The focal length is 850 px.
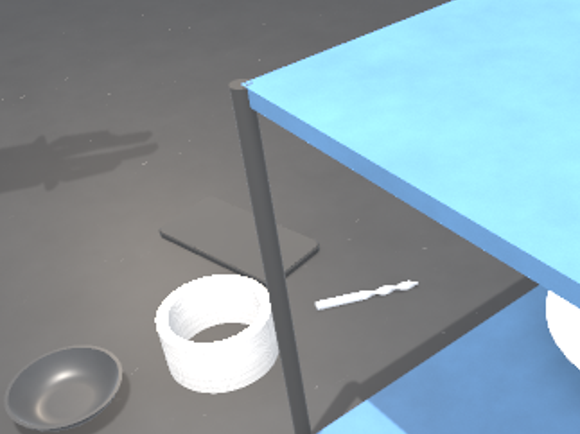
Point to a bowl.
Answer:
[63,388]

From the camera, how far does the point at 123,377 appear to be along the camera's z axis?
2.397ft

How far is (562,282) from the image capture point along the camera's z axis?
30.8 centimetres

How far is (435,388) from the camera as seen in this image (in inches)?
25.82

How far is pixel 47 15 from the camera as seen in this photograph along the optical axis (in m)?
1.430

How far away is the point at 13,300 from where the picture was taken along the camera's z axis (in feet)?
2.743

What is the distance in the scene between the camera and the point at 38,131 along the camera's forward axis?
3.639 feet
